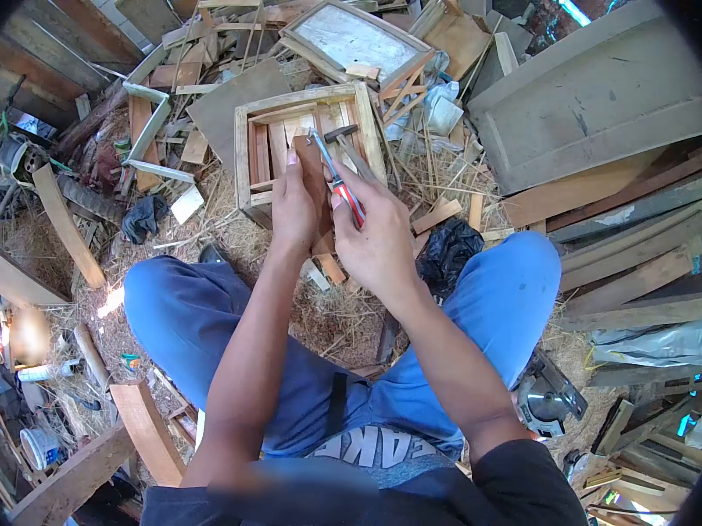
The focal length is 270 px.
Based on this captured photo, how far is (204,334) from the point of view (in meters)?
0.299

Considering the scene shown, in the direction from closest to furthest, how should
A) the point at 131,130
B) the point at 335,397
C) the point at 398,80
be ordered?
1. the point at 335,397
2. the point at 398,80
3. the point at 131,130

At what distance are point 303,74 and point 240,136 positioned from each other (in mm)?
501

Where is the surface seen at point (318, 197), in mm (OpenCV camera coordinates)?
(-39, -79, 318)

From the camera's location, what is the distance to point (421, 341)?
0.268 m

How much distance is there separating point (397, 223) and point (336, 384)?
0.320m

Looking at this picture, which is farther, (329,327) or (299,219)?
(329,327)

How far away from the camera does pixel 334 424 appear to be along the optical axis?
0.378 m

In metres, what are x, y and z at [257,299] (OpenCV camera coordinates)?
(-0.105, 0.042, 0.292)

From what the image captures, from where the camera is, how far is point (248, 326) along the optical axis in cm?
28.6

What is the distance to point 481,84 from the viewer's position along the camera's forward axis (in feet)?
2.399

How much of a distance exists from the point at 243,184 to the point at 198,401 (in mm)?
389

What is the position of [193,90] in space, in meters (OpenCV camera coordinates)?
(-0.449, -0.509, 0.564)

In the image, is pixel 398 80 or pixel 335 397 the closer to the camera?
pixel 335 397

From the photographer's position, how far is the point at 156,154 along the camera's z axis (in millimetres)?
742

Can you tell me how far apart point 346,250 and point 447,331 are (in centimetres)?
13.9

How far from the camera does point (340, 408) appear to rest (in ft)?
1.325

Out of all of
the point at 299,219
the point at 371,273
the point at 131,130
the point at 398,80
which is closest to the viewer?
the point at 371,273

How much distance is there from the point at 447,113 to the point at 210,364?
89.5 cm

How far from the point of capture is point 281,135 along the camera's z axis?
521 mm

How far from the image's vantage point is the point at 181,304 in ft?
0.910

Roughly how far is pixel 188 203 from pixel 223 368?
708mm

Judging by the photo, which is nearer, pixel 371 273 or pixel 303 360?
pixel 371 273
